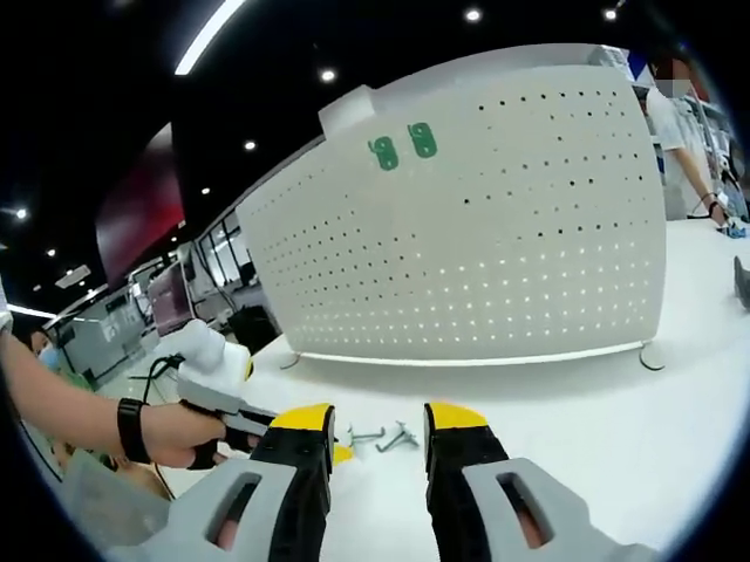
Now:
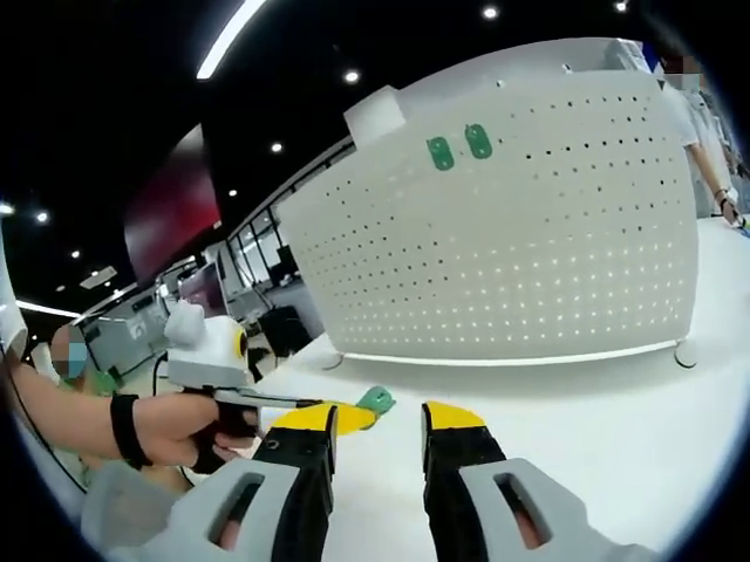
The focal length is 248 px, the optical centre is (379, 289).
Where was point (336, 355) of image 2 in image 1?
[293, 354]
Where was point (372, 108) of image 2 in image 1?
[346, 107]
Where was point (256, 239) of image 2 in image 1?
[227, 237]
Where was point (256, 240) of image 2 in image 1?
[227, 239]
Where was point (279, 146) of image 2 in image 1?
[253, 144]
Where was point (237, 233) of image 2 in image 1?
[209, 232]
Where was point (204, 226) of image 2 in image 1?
[171, 225]
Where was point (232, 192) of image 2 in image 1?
[205, 190]
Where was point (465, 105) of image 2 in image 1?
[412, 105]
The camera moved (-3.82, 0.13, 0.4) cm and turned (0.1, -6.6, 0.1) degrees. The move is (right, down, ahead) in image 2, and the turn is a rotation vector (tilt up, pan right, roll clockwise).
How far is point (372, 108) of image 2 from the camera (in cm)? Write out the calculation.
Same point in image 1: (346, 107)
Lens distortion: too large to triangulate
Depth ≈ 229.3 cm
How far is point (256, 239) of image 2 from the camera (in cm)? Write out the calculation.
Same point in image 1: (227, 237)
Lens distortion: too large to triangulate
Depth ≈ 561.1 cm
